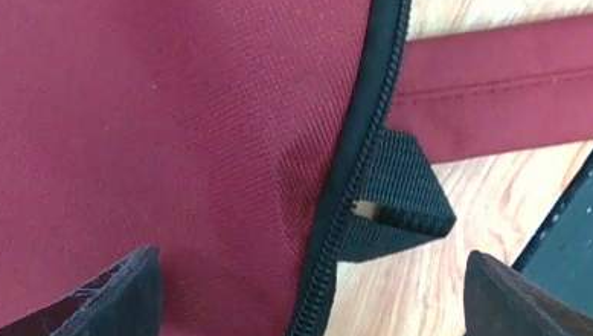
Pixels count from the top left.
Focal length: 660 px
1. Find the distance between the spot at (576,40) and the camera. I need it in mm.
219 mm.
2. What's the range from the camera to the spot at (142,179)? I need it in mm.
162 mm.
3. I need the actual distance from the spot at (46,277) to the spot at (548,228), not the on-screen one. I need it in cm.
17.4 cm.
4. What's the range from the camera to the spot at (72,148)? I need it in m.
0.167 m.
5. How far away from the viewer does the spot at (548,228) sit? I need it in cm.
24.2 cm.
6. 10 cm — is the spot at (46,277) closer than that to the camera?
No.
